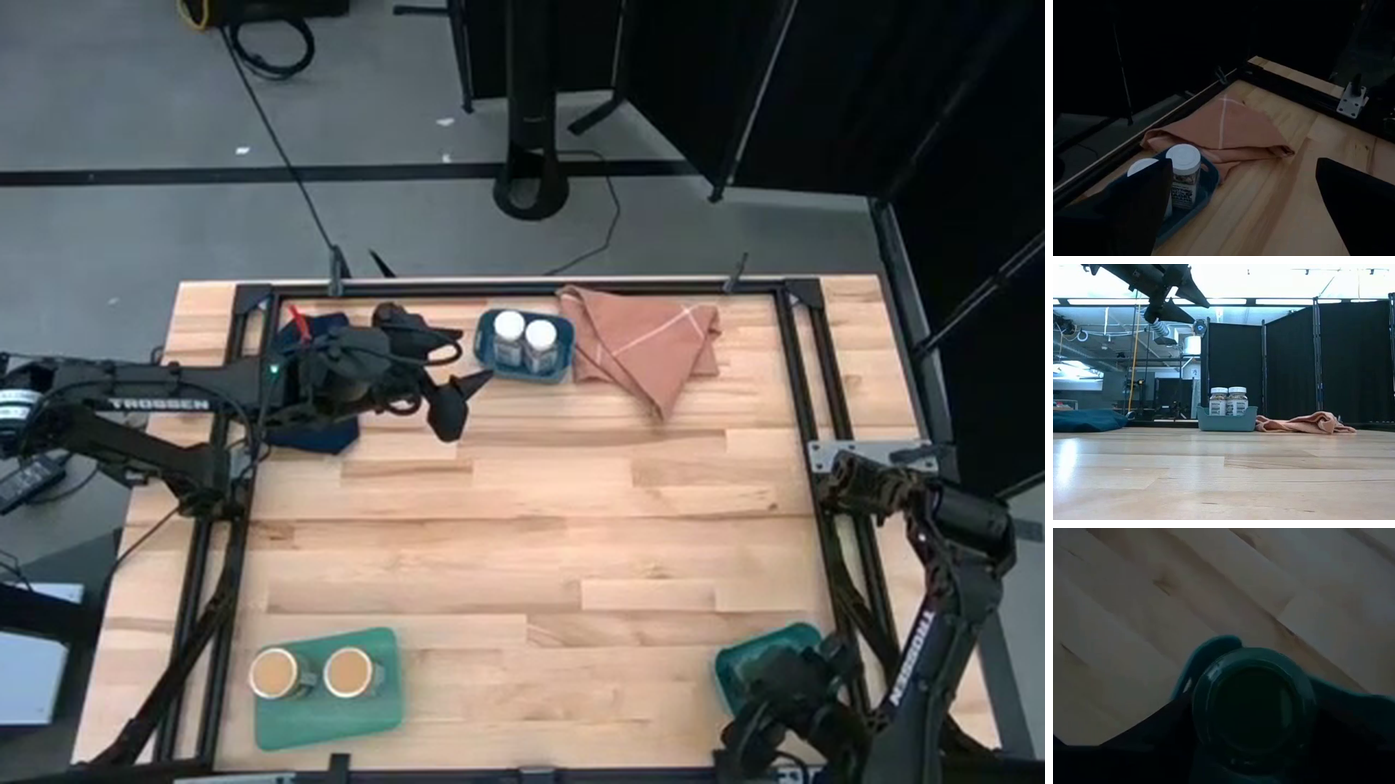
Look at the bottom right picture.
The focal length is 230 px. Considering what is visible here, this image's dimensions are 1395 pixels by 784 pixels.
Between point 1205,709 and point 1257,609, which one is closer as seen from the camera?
point 1205,709

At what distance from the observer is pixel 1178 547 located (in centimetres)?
22.6

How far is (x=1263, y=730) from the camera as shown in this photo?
0.252 ft

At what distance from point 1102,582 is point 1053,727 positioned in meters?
0.131

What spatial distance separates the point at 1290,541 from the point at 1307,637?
0.335ft

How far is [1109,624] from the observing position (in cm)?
20.8

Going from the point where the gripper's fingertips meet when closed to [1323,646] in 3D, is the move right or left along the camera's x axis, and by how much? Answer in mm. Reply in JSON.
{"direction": "right", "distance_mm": 81}

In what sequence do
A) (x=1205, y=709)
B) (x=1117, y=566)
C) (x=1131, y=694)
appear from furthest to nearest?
(x=1117, y=566)
(x=1131, y=694)
(x=1205, y=709)

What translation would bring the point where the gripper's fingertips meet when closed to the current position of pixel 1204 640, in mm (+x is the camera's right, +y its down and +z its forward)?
(-31, -33, 101)

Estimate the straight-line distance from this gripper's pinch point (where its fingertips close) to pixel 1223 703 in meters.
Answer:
0.032

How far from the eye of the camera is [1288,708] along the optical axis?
78mm

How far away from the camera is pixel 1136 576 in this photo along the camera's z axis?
21.8 cm

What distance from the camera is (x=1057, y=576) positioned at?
0.213m

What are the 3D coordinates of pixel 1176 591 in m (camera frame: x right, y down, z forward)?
(-0.045, -0.060, 0.217)

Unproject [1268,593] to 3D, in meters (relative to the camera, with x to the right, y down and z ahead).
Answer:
(0.043, -0.060, 0.224)

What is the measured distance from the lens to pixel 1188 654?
0.207 metres

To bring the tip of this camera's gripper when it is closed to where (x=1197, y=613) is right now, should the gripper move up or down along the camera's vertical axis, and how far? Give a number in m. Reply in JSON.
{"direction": "up", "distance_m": 0.058}

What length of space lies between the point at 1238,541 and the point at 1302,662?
0.444 ft

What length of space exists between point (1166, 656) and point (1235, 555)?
0.393 ft

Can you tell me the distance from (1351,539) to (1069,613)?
0.942 feet

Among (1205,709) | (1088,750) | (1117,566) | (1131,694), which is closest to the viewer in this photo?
(1088,750)

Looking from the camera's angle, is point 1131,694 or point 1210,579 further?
point 1210,579

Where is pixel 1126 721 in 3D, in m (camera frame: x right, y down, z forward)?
(-0.081, 0.055, 0.193)

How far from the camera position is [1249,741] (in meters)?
0.076

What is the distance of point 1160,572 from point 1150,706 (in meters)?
0.123

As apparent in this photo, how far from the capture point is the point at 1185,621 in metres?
0.213

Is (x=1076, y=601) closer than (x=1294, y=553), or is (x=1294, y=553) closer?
(x=1076, y=601)
